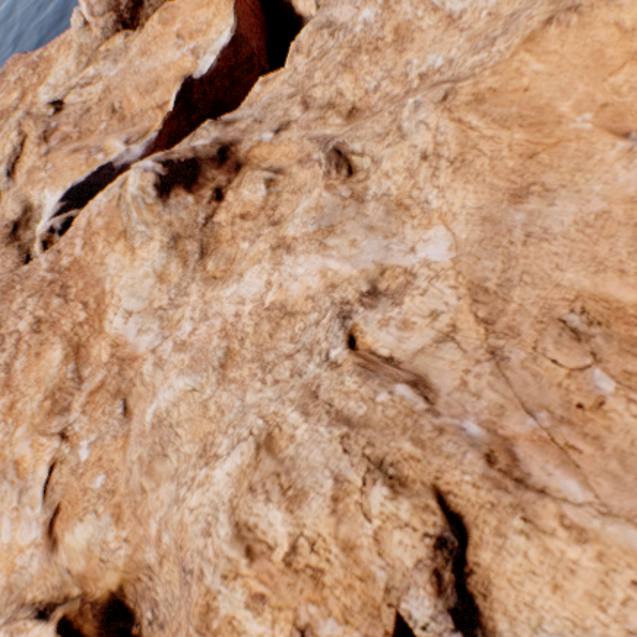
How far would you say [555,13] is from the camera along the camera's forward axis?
15548mm

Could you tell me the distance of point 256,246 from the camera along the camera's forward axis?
19.7 m

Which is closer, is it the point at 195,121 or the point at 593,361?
the point at 593,361

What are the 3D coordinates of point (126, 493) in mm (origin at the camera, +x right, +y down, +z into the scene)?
(-6965, 6360, 16782)

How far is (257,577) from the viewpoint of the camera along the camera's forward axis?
11.0m

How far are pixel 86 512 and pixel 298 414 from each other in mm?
10232

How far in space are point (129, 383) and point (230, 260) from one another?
674 centimetres

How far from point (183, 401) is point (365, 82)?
16758 mm

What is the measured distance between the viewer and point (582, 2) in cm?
1509

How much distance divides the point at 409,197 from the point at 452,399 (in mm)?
7563

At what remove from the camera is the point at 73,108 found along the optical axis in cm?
3803

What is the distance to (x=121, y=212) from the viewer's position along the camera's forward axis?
2422 cm

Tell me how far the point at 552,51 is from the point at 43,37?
94522 mm

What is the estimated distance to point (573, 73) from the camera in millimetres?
14608

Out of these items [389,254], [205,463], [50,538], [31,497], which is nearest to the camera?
[205,463]

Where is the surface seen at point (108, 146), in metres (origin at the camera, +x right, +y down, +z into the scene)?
(-13.18, -10.73, 29.98)

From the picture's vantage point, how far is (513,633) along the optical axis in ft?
31.7

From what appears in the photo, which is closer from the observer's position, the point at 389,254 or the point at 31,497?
the point at 389,254

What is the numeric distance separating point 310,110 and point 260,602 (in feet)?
70.8

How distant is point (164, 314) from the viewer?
20790mm

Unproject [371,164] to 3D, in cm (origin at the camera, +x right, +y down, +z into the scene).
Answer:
(209, -599, 1851)

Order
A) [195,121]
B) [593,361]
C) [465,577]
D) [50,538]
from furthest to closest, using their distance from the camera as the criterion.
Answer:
[195,121], [50,538], [593,361], [465,577]

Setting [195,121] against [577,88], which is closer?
[577,88]
